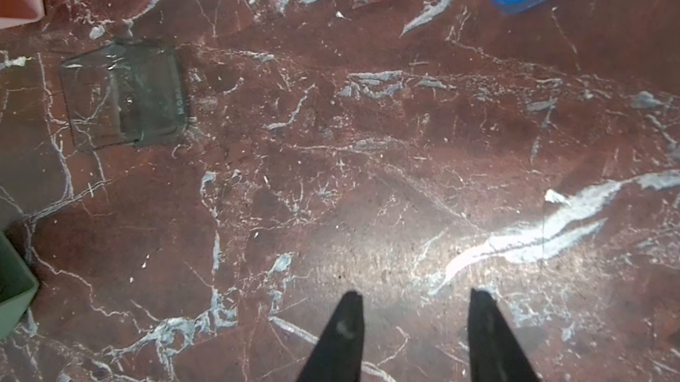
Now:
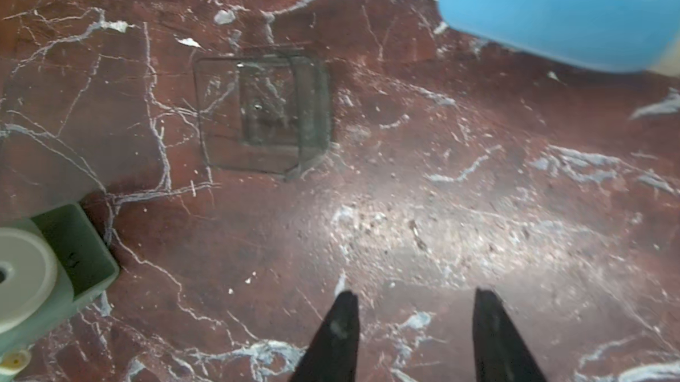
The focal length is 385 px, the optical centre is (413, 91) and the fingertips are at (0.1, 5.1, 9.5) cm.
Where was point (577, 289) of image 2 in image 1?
[396, 195]
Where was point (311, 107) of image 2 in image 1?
[169, 90]
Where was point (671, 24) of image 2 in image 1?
out of view
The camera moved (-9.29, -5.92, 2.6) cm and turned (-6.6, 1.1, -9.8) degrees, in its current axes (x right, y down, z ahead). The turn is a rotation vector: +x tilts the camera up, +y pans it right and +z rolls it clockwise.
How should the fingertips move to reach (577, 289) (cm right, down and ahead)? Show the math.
In image 1: (396, 195)
Lens distortion: small
Without the rotation = (396, 195) rotated by (6.6, -1.1, 9.8) degrees = (376, 144)
Shift in x = 376 - 577 = -201 px
Pixels from centre = 376 - 413 = -37 px
Depth = (focal length * move right - pixels from centre * move ahead) / shift = (385 * (-9.29) - (-37) * 2.6) / (-201) = (-3576.65 - (-96.2)) / (-201) = -3480.45 / (-201) = 17.3 cm
Right of the camera ~ 7.4 cm
Down from the camera ~ 8.3 cm
From the fingertips = (right, down, depth) - fingertips = (7.4, 8.3, 17.3) - (0.1, 5.1, 9.5) = (7.3, 3.2, 7.8) cm
Would the fingertips close on that exact spot? no
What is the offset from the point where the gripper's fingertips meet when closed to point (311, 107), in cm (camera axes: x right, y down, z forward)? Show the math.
In image 1: (169, 90)
Lens distortion: small
Without the rotation = (169, 90) rotated by (6.6, -1.1, 9.8) degrees = (163, 2)
Shift in x = 163 - 311 = -148 px
Pixels from centre = 163 - 413 = -250 px
Depth = (focal length * move right - pixels from centre * move ahead) / shift = (385 * (-9.29) - (-250) * 2.6) / (-148) = (-3576.65 - (-650)) / (-148) = -2926.65 / (-148) = 19.8 cm
Right of the camera = (x - centre x) * depth / focal length = (311 - 413) * 19.8 / 385 = -5.2 cm
Down from the camera = (y - centre y) * depth / focal length = (107 - 91) * 19.8 / 385 = 0.8 cm
From the fingertips = (right, down, depth) - fingertips = (-5.2, 0.8, 19.8) - (0.1, 5.1, 9.5) = (-5.3, -4.3, 10.3) cm
Would the fingertips close on that exact spot? no
